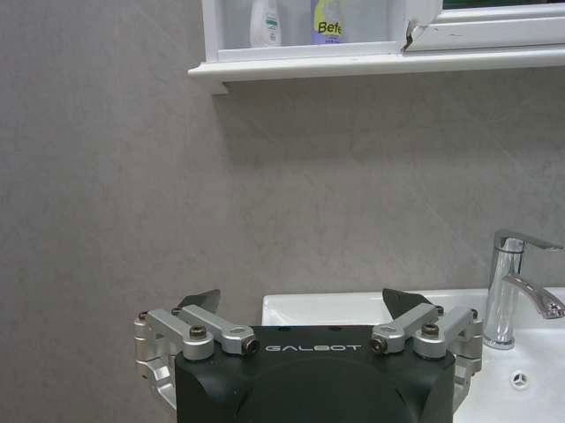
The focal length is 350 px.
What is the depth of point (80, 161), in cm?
62.4
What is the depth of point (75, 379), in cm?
70.1
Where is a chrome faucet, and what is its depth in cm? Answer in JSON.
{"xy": [507, 281], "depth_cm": 53.1}
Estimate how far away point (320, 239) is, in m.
0.628
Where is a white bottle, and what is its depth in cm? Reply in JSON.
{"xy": [266, 22], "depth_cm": 49.2}
